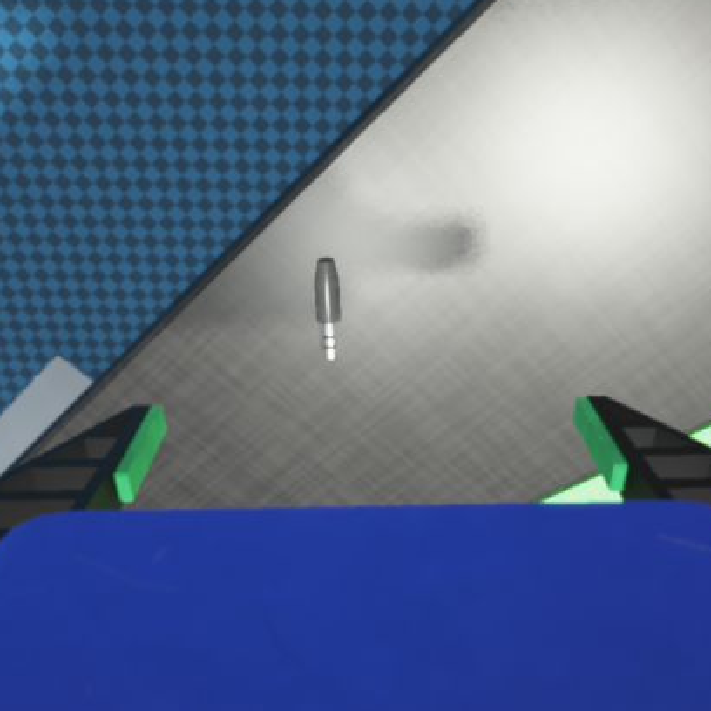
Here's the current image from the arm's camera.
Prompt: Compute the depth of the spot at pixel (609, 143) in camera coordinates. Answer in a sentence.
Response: The camera is 0.178 m from the spot at pixel (609, 143).

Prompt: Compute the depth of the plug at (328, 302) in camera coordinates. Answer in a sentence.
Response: The camera is 0.192 m from the plug at (328, 302).

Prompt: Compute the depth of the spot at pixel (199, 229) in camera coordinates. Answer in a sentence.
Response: The camera is 1.087 m from the spot at pixel (199, 229).

